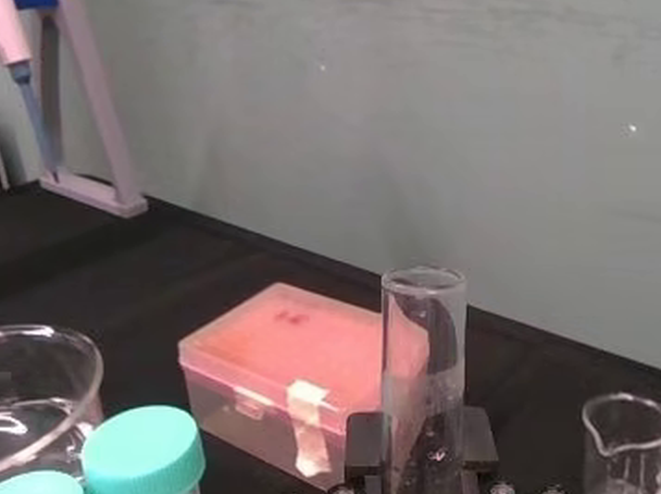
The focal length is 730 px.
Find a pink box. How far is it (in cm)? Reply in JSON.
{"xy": [278, 372], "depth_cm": 36.5}
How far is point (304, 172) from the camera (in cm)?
102.8
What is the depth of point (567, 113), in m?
0.73
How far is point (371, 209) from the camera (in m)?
0.96
